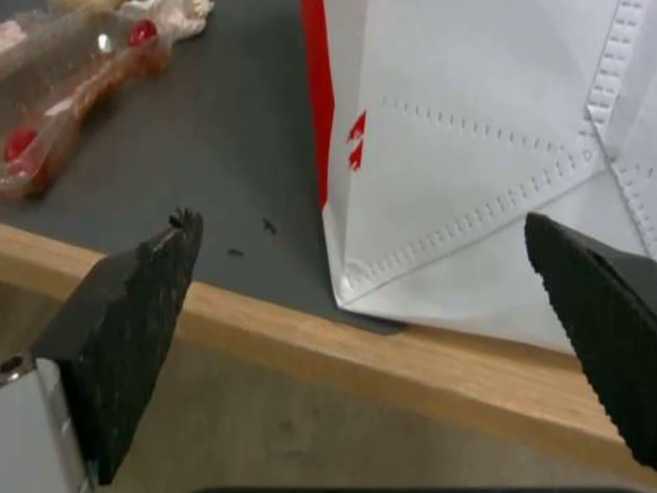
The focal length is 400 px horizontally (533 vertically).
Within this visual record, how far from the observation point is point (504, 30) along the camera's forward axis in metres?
0.15

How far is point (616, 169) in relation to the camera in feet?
0.52

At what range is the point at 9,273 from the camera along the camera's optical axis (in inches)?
9.93

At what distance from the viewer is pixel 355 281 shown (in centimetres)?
22.2

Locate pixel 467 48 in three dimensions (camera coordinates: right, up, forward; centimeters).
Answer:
(5.5, 5.9, 15.5)

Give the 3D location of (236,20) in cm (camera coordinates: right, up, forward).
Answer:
(-10.4, 19.3, 44.9)

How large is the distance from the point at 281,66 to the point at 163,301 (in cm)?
32.6

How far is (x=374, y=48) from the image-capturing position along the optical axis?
0.17 meters

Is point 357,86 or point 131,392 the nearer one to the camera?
point 131,392

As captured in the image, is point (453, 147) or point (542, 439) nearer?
point (453, 147)

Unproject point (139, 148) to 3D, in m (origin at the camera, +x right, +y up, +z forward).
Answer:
(-0.145, 0.056, 0.306)

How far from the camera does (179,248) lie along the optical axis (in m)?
0.11

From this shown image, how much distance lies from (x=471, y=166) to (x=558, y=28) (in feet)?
0.17

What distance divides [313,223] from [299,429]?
81.3cm

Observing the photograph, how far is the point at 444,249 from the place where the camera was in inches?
7.67

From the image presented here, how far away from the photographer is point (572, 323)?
4.08 inches

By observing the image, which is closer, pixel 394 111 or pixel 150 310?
pixel 150 310

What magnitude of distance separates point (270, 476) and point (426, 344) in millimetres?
823

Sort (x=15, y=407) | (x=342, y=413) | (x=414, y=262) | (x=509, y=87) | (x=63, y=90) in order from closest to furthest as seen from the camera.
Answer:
(x=15, y=407) < (x=509, y=87) < (x=414, y=262) < (x=63, y=90) < (x=342, y=413)

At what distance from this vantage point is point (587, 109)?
151 mm

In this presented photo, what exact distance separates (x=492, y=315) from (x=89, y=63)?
37.9 cm

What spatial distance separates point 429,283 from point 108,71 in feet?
0.93

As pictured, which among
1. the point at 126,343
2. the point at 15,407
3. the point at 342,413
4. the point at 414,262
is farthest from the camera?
the point at 342,413
